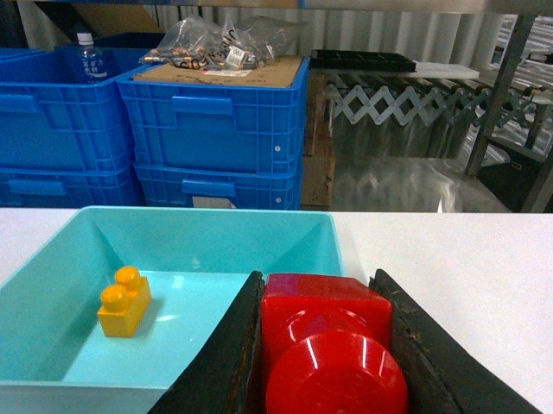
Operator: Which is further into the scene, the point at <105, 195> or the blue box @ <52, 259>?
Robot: the point at <105, 195>
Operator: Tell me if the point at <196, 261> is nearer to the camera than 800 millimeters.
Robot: yes
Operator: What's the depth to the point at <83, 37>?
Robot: 83.3 centimeters
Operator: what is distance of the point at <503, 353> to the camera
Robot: 39.1 centimeters
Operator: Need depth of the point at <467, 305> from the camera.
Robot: 45.2 centimeters
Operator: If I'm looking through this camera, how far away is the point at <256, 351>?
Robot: 7.6 centimeters
